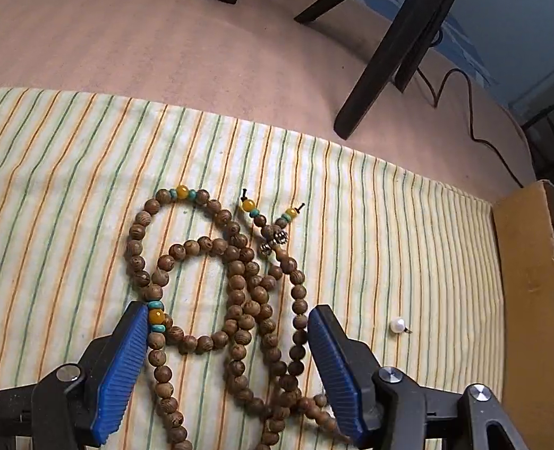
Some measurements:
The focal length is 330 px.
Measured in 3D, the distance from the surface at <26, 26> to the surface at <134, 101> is 111 mm.
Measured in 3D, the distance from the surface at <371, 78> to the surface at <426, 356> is 177 mm.
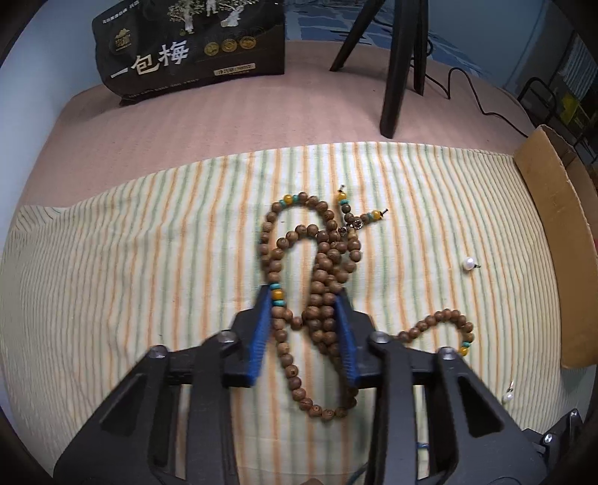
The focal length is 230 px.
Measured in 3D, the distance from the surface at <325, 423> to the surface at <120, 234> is 178 mm.
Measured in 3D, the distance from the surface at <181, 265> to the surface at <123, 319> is 57 mm.
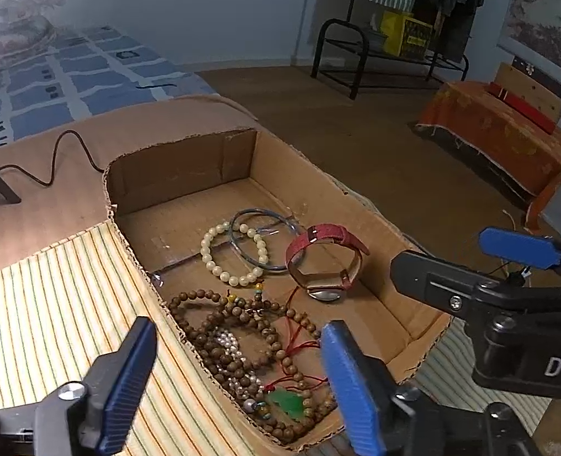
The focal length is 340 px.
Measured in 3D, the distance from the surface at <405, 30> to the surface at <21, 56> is 1948 mm.
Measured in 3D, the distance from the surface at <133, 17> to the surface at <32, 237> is 1439 mm.
